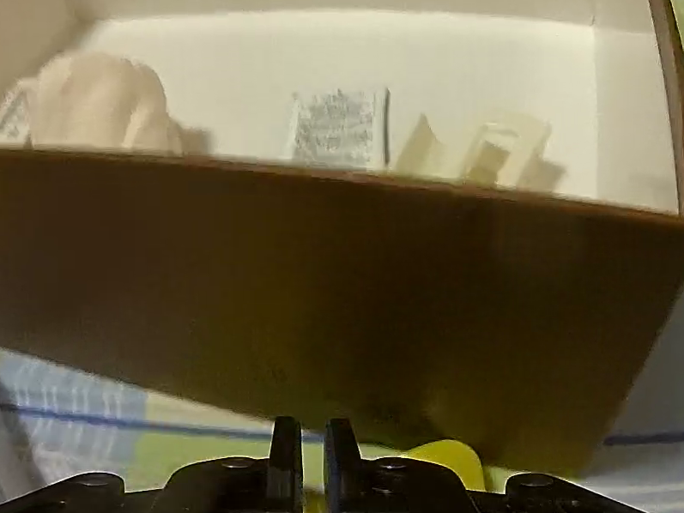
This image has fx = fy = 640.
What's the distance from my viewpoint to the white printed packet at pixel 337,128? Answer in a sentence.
The distance between the camera and the white printed packet at pixel 337,128 comes out to 27.2 cm.
